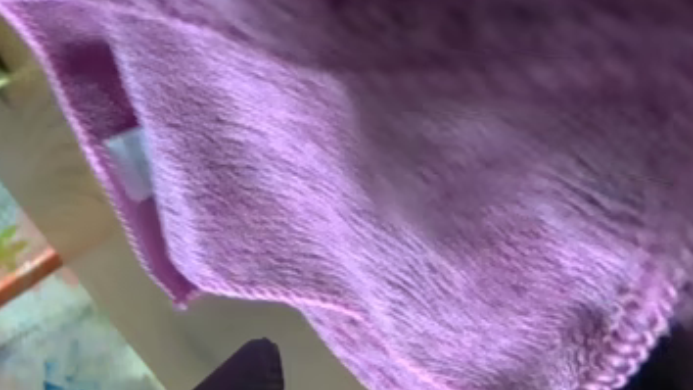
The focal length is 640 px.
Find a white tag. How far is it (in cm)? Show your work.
Position in the image: (124, 147)
Edges: (122, 134), (143, 198)
Apparent size = √((143 − 122)² + (198 − 134)²) = 67 px
True size ≈ 1.7 cm
Depth = focal length × true size ÷ apparent size = 640 × 1.7 ÷ 67 = 16.2 cm
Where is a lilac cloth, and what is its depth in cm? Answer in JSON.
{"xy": [429, 10], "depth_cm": 6.1}
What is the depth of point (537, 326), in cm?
8.5
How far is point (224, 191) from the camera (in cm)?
12.1
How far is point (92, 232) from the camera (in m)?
0.46
